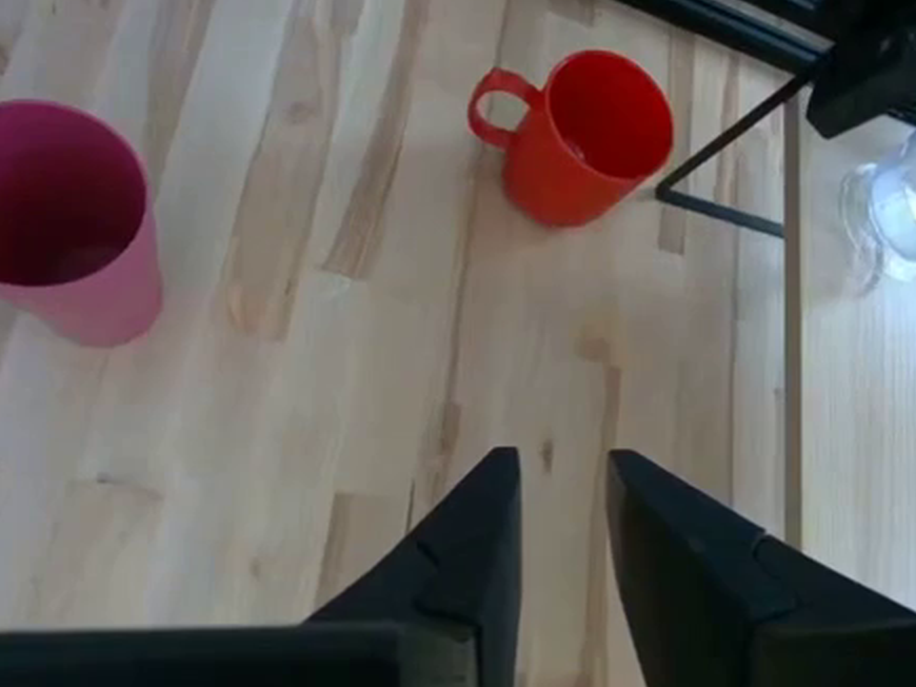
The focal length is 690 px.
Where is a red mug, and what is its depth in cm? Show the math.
Pixel: (590, 140)
Endpoints: (503, 166), (653, 84)
Size in the image = √((653 − 503)² + (166 − 84)²) = 171 px
Real size ≈ 10.6 cm
Distance = focal length × real size ÷ size in the image = 690 × 10.6 ÷ 171 = 42.8 cm
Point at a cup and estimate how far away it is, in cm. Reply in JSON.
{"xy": [28, 186], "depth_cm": 30.1}
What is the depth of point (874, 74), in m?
0.27
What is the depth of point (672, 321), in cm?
50.3
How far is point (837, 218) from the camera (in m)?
0.37
